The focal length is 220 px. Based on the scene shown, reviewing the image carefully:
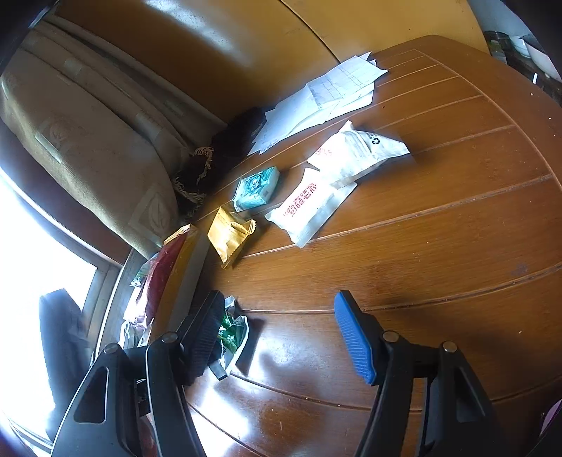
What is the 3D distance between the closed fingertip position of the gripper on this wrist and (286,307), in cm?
4.5

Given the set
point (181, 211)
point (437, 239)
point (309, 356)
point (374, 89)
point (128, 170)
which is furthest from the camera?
point (181, 211)

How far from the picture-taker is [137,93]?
0.396m

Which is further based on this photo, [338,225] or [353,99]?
[353,99]

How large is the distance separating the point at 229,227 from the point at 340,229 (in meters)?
0.132

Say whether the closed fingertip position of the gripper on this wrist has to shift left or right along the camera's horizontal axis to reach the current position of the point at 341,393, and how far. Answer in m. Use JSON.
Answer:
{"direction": "right", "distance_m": 0.036}

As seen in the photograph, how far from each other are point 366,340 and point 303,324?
82 millimetres

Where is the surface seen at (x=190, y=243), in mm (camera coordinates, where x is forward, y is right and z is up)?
(299, -132, -10)

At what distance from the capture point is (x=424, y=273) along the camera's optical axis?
0.109 metres

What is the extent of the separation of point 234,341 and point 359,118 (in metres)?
0.292

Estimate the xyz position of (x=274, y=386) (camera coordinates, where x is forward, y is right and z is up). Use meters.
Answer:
(0.134, -0.004, -0.112)

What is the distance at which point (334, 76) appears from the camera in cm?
36.7

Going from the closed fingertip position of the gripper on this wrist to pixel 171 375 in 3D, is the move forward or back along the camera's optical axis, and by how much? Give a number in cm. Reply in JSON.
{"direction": "back", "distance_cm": 7.6}

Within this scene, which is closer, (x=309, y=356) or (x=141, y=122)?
(x=309, y=356)

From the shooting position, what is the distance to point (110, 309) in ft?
1.128

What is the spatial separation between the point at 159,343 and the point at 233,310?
14.5cm

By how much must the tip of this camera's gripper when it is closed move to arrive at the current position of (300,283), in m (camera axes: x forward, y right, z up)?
(0.044, 0.016, -0.001)

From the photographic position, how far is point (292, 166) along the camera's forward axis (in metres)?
0.283

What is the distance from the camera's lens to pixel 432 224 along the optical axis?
4.66 inches

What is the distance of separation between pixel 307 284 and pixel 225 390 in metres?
0.128

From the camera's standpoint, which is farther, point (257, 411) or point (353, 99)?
point (353, 99)

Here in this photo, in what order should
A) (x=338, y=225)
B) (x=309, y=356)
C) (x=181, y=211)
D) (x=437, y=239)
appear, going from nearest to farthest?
(x=437, y=239)
(x=309, y=356)
(x=338, y=225)
(x=181, y=211)

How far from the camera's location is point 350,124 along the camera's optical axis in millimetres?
214

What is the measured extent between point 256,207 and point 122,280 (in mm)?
362

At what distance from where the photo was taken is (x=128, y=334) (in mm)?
227

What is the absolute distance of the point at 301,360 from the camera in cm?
13.4

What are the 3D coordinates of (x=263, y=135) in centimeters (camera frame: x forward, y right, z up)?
(45.6, -3.8, 23.3)
